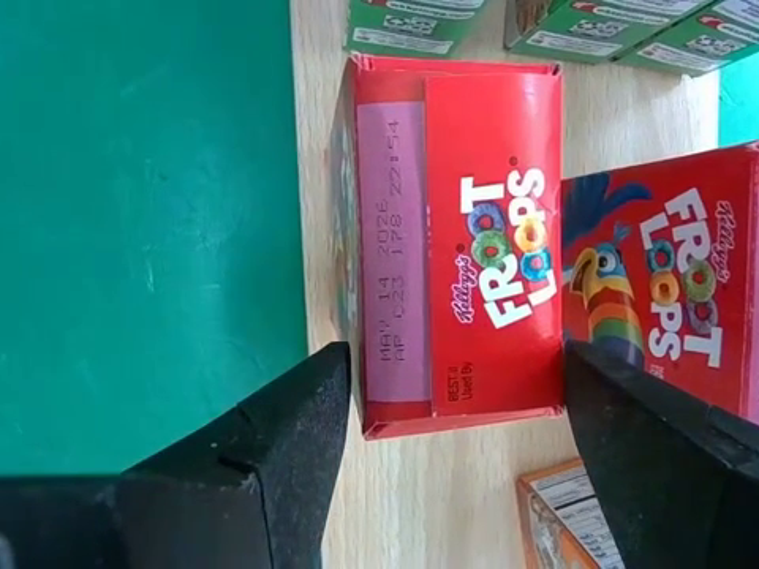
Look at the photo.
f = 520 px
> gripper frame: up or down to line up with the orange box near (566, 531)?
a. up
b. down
b. down
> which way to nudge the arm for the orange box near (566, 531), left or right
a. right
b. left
a. right
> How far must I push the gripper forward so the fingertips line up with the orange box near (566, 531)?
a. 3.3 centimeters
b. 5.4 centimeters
b. 5.4 centimeters
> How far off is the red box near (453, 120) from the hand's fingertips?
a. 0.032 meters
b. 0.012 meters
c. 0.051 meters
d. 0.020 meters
c. 0.051 meters
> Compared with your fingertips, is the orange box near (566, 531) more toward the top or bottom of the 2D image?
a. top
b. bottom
b. bottom
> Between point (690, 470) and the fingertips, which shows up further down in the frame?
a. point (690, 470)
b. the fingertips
a. point (690, 470)
